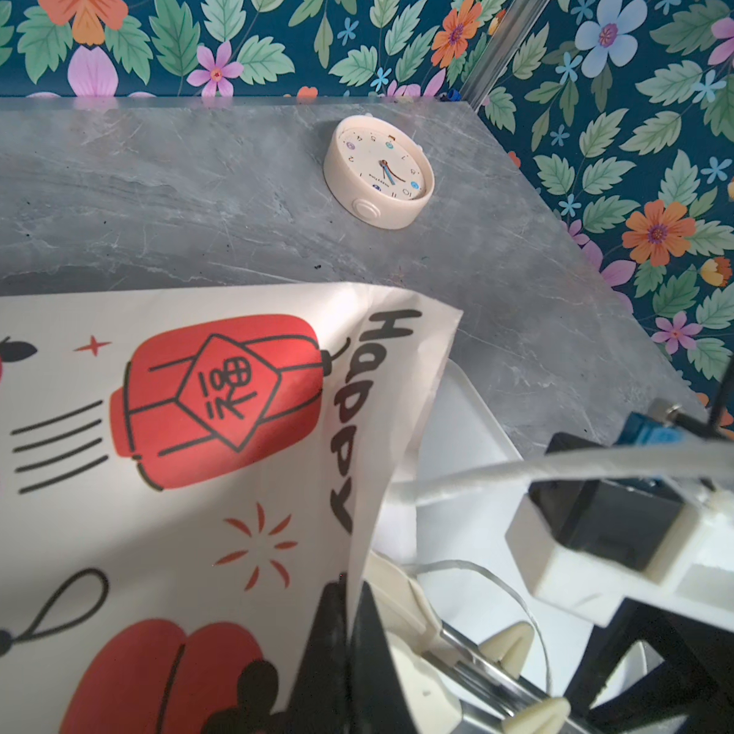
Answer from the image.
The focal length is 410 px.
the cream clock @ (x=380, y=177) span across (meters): 0.119
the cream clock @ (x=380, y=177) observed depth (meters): 0.448
